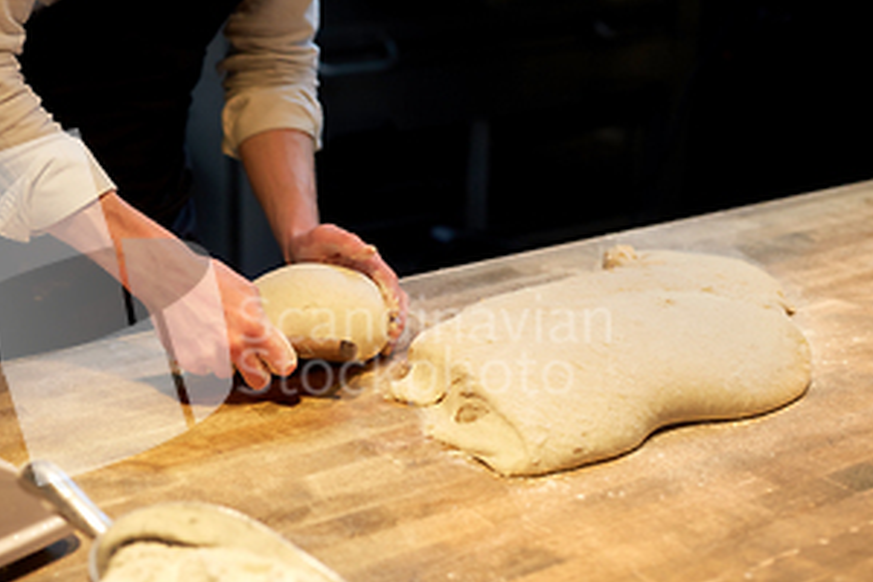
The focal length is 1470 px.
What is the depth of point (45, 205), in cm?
138.3
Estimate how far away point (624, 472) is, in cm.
125.1
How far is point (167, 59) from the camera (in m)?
1.669
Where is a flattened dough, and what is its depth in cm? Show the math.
Location: (606, 359)
Edge pixels: (391, 394), (798, 327)
Apparent size = √((798 - 391)² + (394 - 327)²) = 412 px
Physical size ≈ 37.9 cm
Distance from the camera = focal length · physical size / apparent size = 1470 · 37.9 / 412 = 135.2 cm
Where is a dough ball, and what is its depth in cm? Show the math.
Location: (327, 312)
Edge pixels: (254, 283), (388, 341)
Apparent size = √((388 - 254)² + (341 - 283)²) = 146 px
Physical size ≈ 14.0 cm
Distance from the camera = focal length · physical size / apparent size = 1470 · 14.0 / 146 = 141.0 cm
